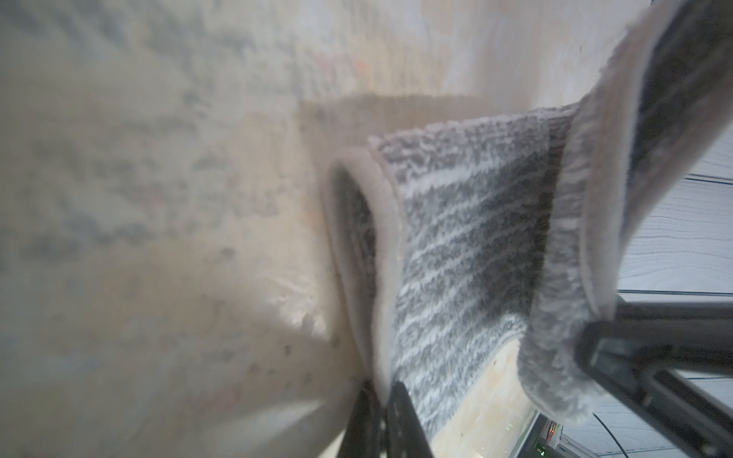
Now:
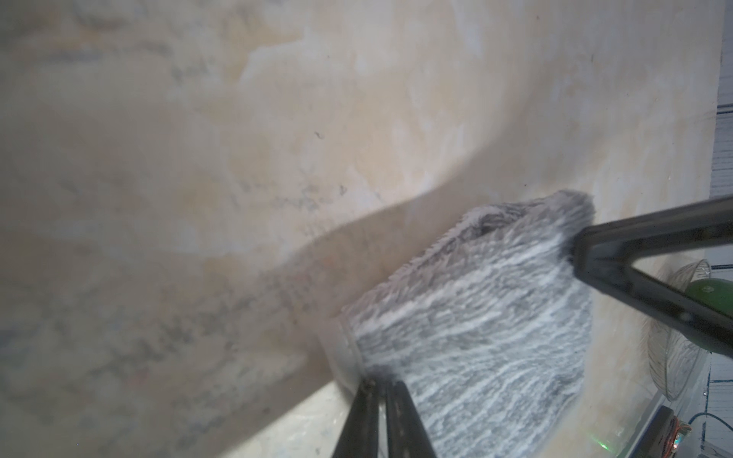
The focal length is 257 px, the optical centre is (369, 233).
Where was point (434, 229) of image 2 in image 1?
[461, 115]
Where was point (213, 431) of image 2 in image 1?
[126, 250]
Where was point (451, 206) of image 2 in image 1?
[478, 100]
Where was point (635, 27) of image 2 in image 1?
[598, 46]
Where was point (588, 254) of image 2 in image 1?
moved
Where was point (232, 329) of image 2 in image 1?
[206, 72]
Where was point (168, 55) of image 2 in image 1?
out of view
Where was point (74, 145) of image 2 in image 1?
out of view
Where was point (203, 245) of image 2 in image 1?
out of view
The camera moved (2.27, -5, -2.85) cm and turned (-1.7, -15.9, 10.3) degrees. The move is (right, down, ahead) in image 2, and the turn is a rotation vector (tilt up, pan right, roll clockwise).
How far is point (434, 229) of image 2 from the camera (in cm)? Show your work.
Same point in image 1: (461, 115)
Lens distortion: small
Corrected for the turn = (461, 115) rotated by (1.7, 15.9, -10.3) degrees = (526, 64)
Disparity in y = 64 − 229 = -165 px
Pixels from centre = 64 − 233 = -169 px
Depth = (focal length × move down − pixels from centre × move ahead) / disparity = (257 × (-5) − (-169) × (-2.85)) / (-165) = (-1285 − 481.65) / (-165) = -1766.65 / (-165) = 10.7 cm
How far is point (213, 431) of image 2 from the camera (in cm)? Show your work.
Same point in image 1: (126, 250)
Lens distortion: small, but non-square pixels can throw off triangulation
Depth ≈ 7.9 cm
